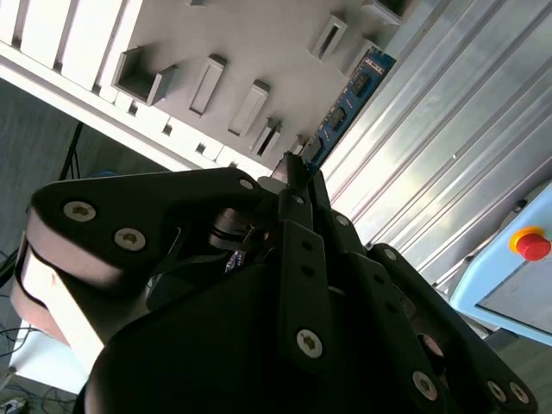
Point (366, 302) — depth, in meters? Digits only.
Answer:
0.087
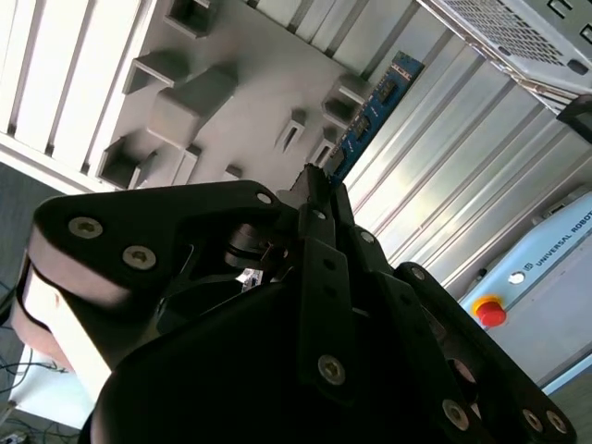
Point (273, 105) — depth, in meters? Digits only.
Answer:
0.353
